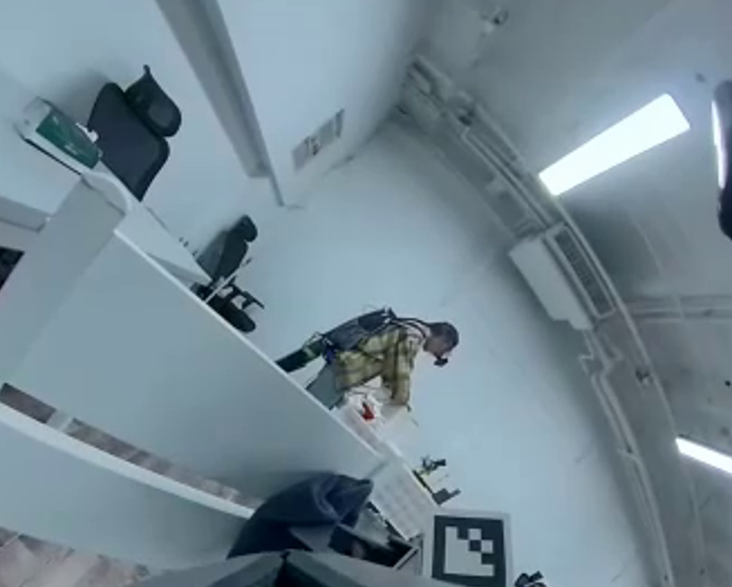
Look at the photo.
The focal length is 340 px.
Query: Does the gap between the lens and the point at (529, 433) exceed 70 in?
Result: Yep.
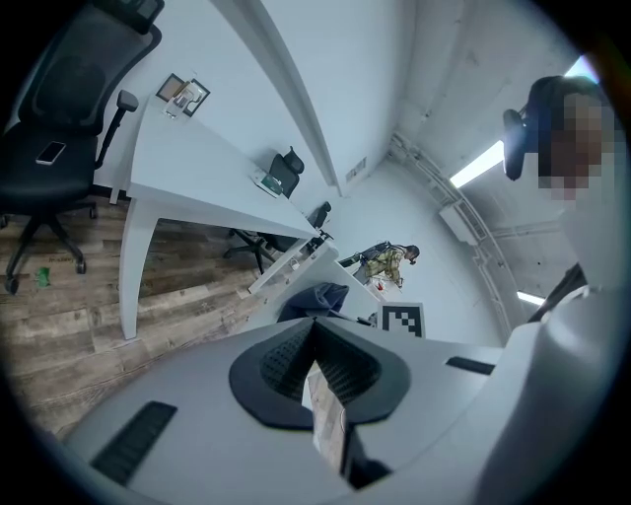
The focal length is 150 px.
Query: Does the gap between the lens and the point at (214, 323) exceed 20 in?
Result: Yep.
